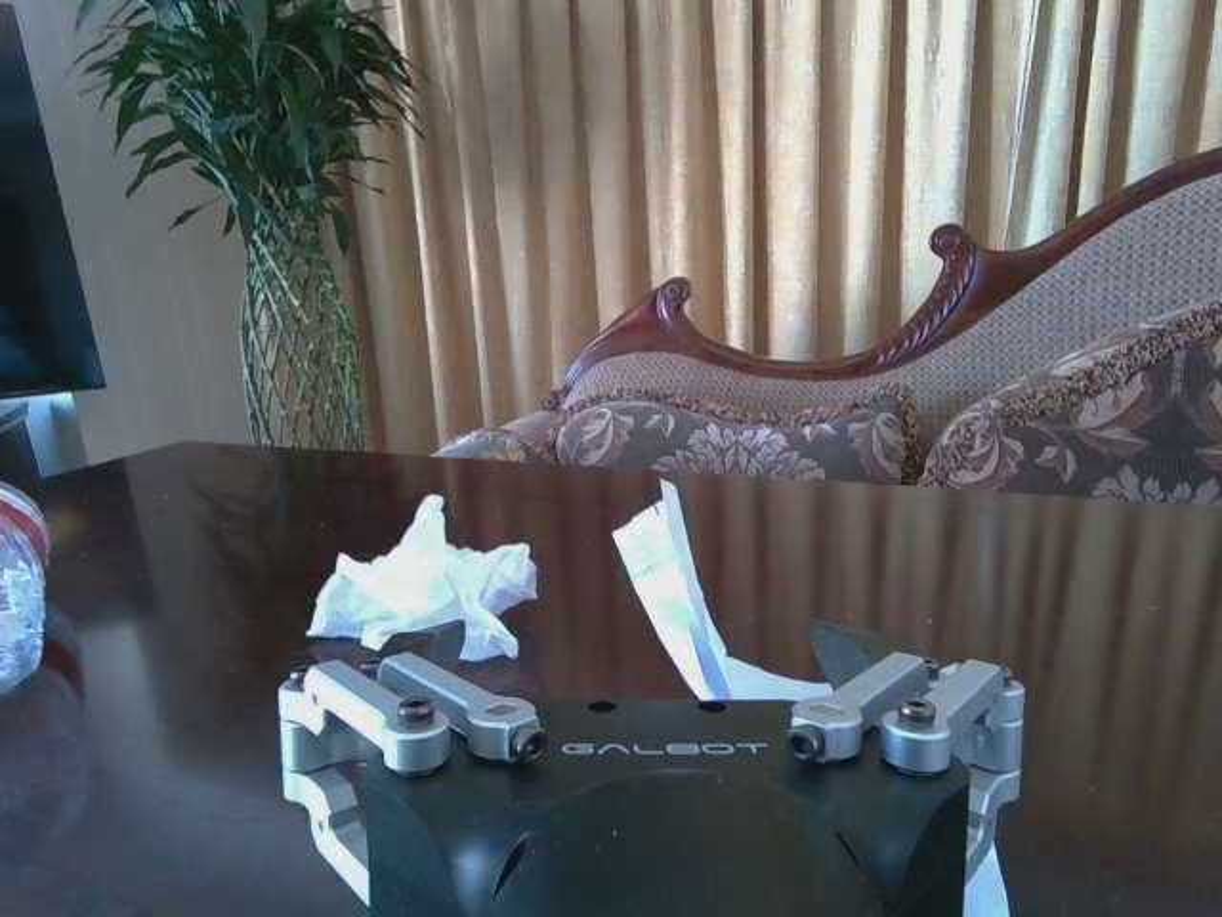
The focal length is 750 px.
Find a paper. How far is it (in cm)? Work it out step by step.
Location: (426, 583)
Endpoints: (339, 558), (531, 599)
Span in the image = sqrt((531 - 339)^2 + (599 - 558)^2) = 196 px
Actual span ≈ 7.5 cm
Depth = focal length * actual span / span in the image = 750 * 7.5 / 196 = 28.7 cm
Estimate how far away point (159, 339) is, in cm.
247.0
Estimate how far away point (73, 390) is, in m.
2.028
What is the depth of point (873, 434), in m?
1.344
